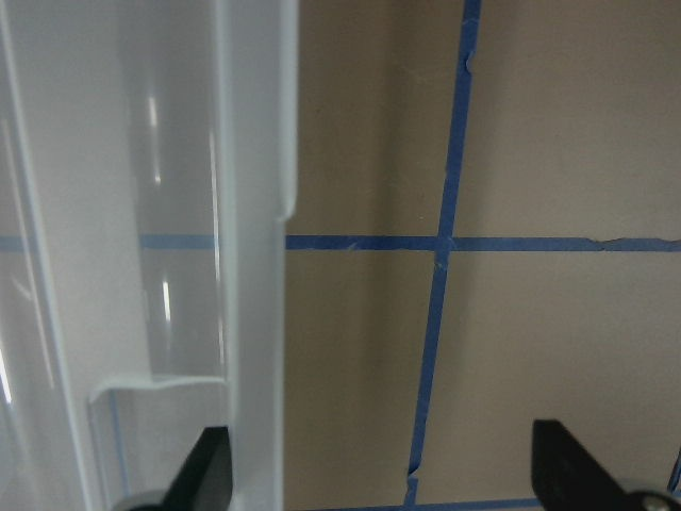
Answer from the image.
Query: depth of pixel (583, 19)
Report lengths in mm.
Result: 289 mm
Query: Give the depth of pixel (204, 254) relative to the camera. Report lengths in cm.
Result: 32.0 cm
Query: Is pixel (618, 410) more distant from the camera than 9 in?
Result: yes
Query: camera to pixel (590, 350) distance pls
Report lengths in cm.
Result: 37.8 cm
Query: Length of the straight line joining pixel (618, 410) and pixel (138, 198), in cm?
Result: 39.8 cm
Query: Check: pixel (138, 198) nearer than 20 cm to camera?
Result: no
